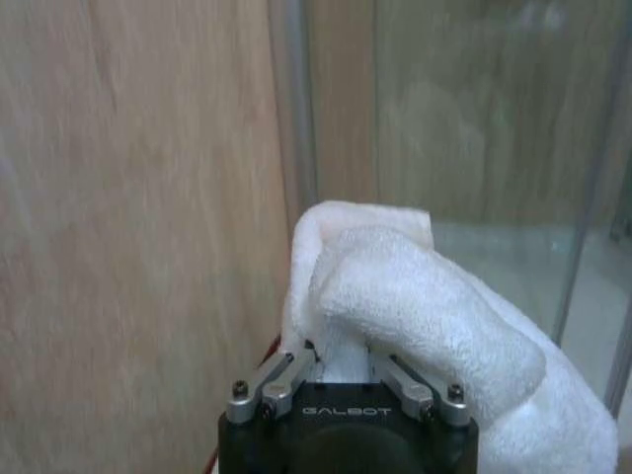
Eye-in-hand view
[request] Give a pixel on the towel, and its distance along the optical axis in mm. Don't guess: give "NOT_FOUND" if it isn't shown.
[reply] (415, 326), 140 millimetres
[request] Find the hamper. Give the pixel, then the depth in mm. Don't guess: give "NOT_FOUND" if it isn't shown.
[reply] NOT_FOUND
